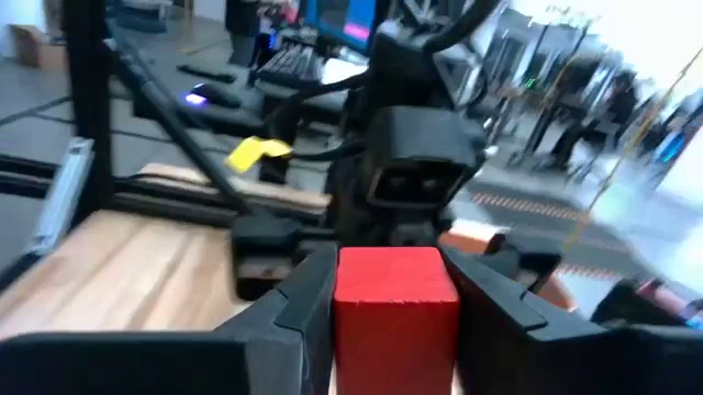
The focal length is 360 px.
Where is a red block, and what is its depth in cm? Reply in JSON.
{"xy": [397, 297], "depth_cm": 8.3}
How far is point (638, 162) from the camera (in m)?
4.848
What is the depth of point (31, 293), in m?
0.371
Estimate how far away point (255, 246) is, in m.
0.177
